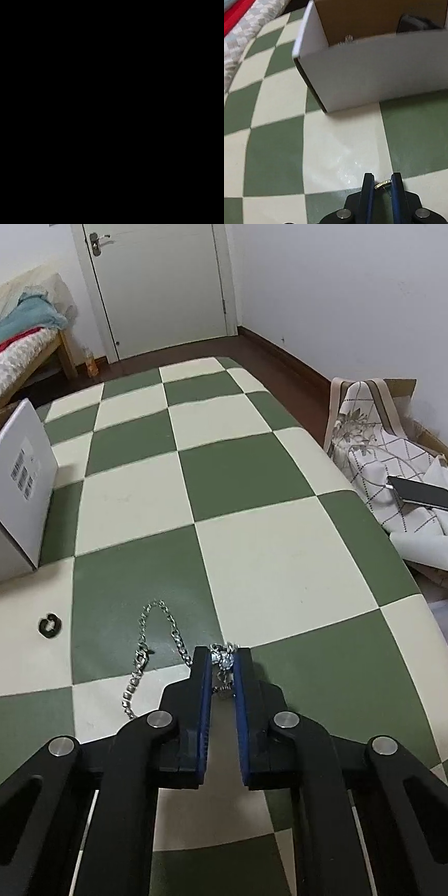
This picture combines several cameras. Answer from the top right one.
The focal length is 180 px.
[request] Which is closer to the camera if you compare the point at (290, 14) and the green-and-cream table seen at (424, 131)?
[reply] the green-and-cream table seen at (424, 131)
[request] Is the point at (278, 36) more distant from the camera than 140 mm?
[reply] yes
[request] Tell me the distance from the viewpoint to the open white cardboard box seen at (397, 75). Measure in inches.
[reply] roughly 5.5 in
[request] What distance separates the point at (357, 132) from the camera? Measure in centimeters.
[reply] roughly 15.7 cm
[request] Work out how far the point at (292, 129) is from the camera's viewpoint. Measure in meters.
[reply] roughly 0.181 m
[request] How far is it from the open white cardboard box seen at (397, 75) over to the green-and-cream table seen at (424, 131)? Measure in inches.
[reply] roughly 2.1 in
